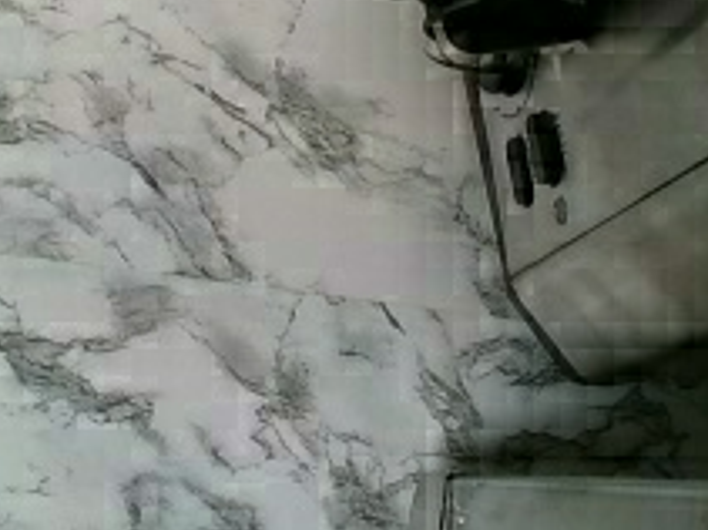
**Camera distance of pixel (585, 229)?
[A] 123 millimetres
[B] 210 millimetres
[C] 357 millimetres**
[B]

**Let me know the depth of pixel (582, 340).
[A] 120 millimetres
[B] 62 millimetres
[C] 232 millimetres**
[C]

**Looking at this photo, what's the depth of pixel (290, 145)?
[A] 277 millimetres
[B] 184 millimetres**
[A]

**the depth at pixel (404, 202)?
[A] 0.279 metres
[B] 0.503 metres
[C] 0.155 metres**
[A]

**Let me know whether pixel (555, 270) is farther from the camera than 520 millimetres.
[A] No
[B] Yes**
[A]

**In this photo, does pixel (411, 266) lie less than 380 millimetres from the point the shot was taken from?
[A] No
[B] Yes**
[B]

